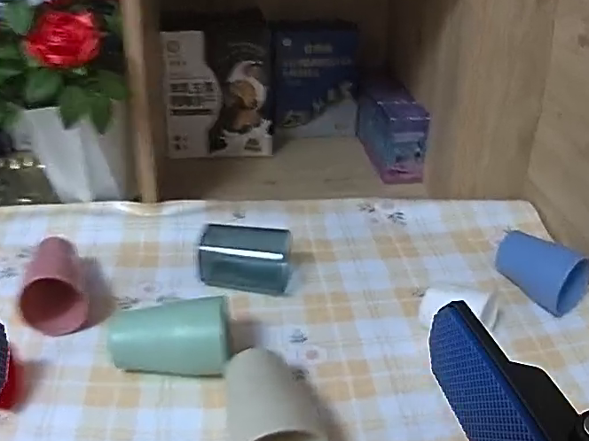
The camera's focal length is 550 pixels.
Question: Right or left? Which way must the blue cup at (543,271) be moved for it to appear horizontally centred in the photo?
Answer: left

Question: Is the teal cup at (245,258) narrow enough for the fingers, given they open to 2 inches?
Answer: No.

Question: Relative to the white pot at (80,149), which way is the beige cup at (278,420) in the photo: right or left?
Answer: right

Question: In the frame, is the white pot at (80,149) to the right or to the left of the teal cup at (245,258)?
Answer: left

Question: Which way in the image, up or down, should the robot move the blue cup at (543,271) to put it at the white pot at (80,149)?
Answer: up

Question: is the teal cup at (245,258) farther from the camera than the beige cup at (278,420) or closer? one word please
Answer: farther

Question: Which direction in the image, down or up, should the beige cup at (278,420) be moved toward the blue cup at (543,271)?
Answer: up

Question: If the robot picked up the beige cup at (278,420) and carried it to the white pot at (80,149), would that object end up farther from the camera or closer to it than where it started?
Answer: farther

